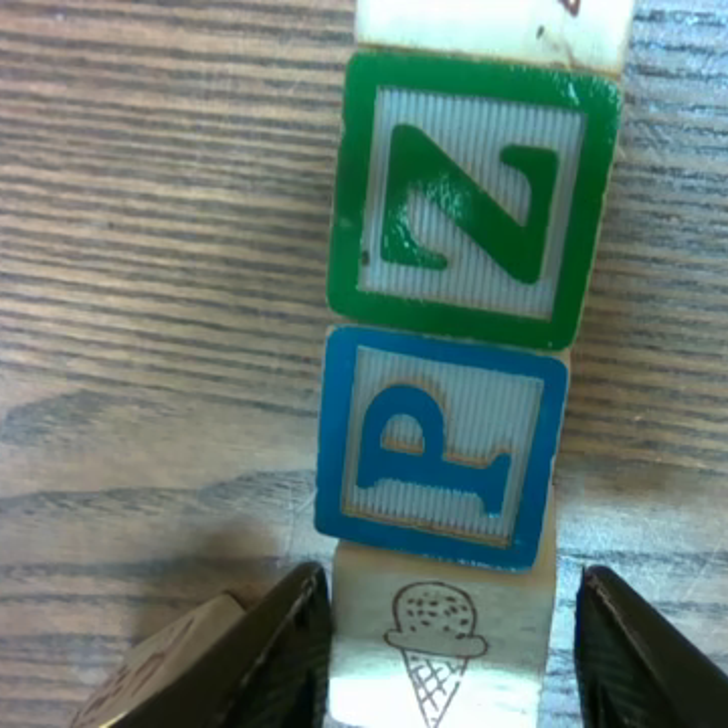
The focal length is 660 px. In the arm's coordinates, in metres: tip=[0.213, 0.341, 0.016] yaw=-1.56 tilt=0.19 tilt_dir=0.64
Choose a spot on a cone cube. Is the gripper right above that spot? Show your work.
Cone cube: at (439, 631)
Going straight down, the gripper lands at: (447, 602)
Error right in the image ~ 0.000 m
Error up in the image ~ -0.002 m
Image right, in the arm's axes = (cos(yaw), sin(yaw)) = (cos(-1.56), sin(-1.56)) = (0.011, -1.000)
Image up, in the arm's axes = (-sin(yaw), cos(yaw)) = (1.000, 0.011)
Move = error right * image right + error up * image up = 0.000 * (0.011, -1.000) + (-0.002) * (1.000, 0.011) = (-0.002, 0.000) m
Target = tip + move = (0.213, 0.341) + (-0.002, 0.000) = (0.211, 0.341) m
Length of the move = sqrt((-0.002)**2 + 0.000**2) = 0.002 m
Lined up (within 0.02 m)? 0.002 < 0.02, so yes
